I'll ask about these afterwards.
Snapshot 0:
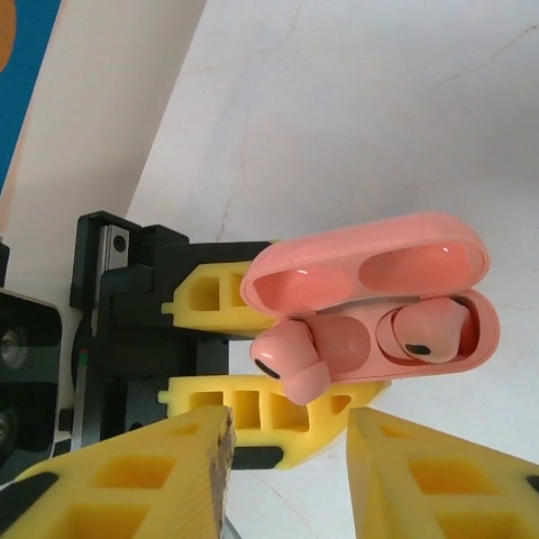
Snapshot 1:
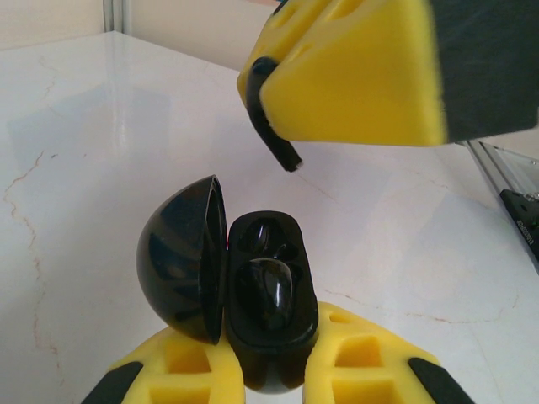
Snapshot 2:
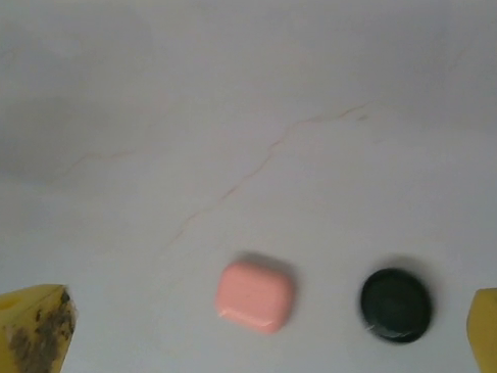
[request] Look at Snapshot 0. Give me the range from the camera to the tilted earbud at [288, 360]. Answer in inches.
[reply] The tilted earbud at [288, 360] has a depth from the camera of 3.9in.
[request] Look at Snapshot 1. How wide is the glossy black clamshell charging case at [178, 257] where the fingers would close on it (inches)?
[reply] Width-wise, the glossy black clamshell charging case at [178, 257] comes in at 1.8in.
